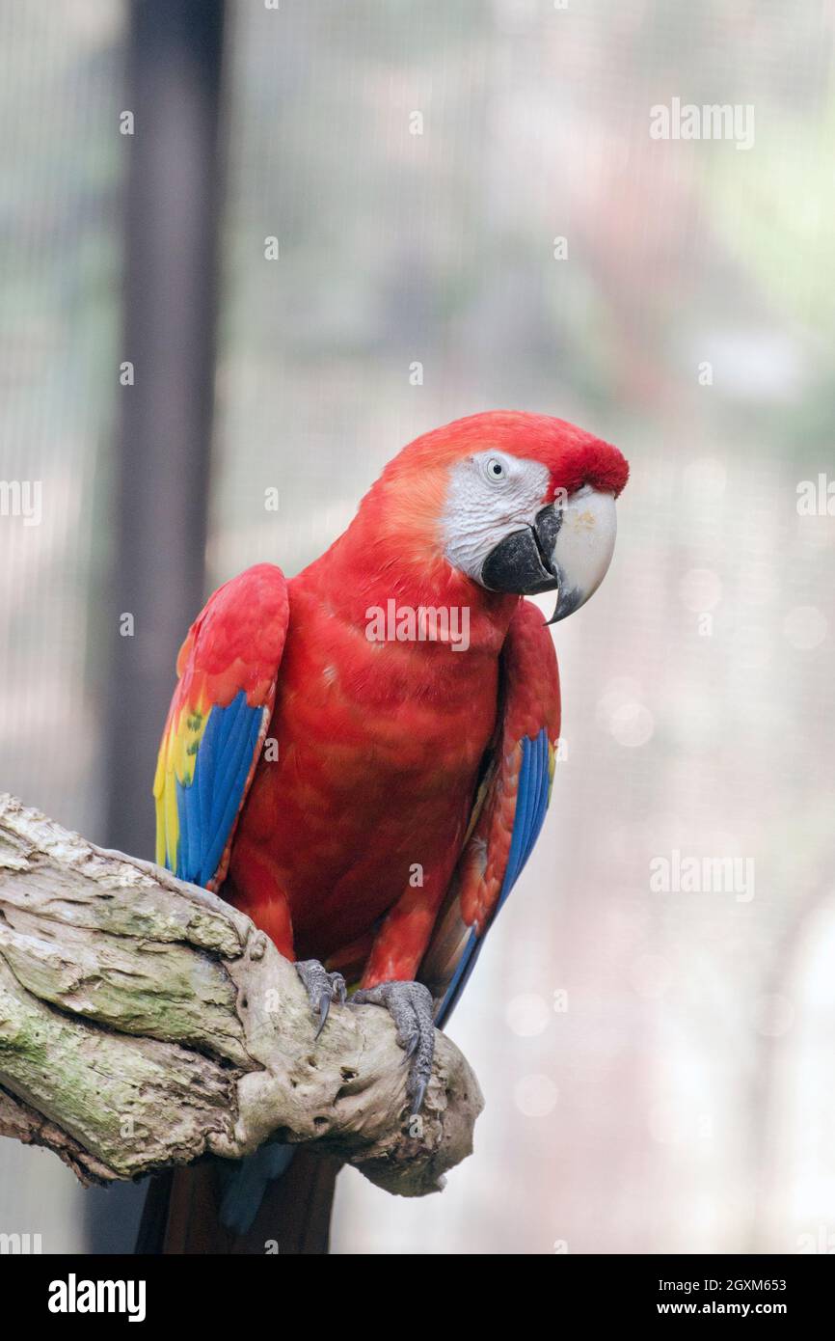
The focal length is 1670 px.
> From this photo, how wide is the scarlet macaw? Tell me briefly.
The width across the scarlet macaw works out to 0.224 m.
